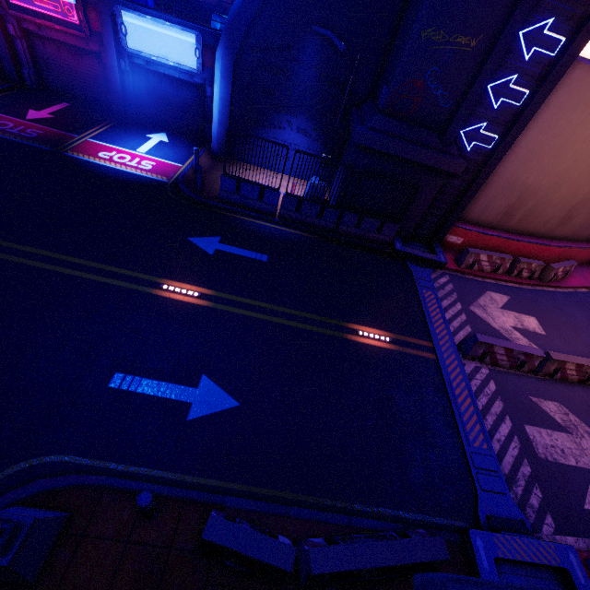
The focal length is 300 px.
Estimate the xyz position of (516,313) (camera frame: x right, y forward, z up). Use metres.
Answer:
(9.42, 12.53, -0.80)

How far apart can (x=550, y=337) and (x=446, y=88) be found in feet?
34.1

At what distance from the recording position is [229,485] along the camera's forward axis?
231 inches

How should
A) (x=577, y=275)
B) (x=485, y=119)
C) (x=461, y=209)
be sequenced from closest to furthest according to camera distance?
1. (x=485, y=119)
2. (x=461, y=209)
3. (x=577, y=275)

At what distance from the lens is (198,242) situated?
1061 centimetres

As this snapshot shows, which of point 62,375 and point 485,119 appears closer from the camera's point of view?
point 62,375

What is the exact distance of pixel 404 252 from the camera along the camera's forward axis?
1295 cm

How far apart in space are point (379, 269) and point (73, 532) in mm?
11406

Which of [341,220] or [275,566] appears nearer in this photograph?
[275,566]

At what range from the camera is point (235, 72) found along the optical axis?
12.8m

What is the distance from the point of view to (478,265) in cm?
1365

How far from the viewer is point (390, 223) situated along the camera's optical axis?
12711mm

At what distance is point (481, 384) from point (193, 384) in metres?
8.67

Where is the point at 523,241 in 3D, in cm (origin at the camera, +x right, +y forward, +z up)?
(1125, 1454, 261)

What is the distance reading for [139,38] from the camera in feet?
44.2

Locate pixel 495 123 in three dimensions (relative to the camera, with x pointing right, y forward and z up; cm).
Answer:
(730, 1074, 623)

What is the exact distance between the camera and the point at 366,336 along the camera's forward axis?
951cm

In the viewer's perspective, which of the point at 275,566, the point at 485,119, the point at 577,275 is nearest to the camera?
the point at 275,566

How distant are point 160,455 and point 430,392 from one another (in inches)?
283

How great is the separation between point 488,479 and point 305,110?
15119 mm

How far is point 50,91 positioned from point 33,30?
254 cm

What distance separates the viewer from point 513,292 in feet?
44.8

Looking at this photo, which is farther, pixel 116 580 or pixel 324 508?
pixel 324 508
